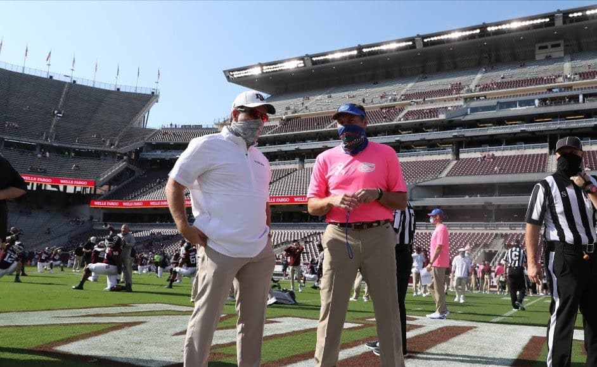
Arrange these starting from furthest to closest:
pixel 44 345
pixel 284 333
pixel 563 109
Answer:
pixel 563 109 → pixel 284 333 → pixel 44 345

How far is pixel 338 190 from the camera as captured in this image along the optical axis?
3861 millimetres

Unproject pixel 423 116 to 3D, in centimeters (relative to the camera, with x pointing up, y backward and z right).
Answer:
(654, -4694, 1212)

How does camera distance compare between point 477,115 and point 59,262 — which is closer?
point 59,262

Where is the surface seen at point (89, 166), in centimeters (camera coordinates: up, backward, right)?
(192, -5344, -2309)

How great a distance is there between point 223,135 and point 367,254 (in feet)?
4.58

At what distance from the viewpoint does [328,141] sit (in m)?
50.9

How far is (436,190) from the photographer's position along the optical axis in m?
41.5

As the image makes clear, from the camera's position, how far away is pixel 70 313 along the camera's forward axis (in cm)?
760

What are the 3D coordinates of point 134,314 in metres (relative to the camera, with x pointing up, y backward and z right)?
(-2.08, -7.71, -2.61)

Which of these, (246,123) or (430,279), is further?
(430,279)

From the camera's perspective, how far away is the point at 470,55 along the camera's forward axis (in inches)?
2207

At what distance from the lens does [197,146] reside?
3.29 metres

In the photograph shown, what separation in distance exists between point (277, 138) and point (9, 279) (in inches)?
1594

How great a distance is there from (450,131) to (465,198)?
351 inches

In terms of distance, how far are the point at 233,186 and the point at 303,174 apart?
146ft

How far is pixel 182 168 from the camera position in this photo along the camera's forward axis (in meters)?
3.22

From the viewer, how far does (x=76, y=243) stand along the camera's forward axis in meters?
44.4

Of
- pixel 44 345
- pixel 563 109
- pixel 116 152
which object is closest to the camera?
pixel 44 345

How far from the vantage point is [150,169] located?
57719 mm

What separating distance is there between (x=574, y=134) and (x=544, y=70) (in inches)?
422

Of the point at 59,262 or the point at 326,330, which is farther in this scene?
the point at 59,262

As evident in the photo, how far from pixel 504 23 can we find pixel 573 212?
53.1 m
